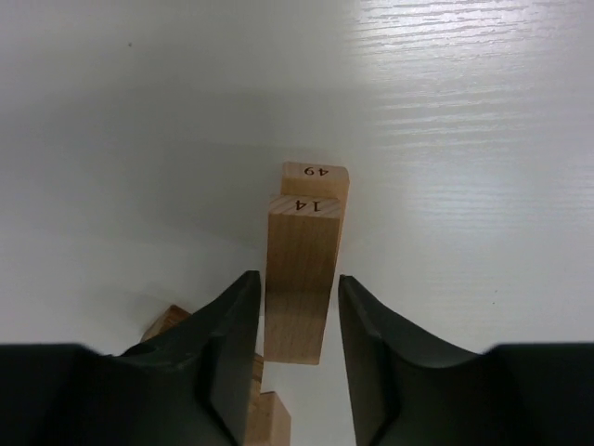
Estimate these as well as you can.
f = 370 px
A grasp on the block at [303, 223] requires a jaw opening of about 2.4 centimetres.
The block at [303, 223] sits 11.8 centimetres from the camera.
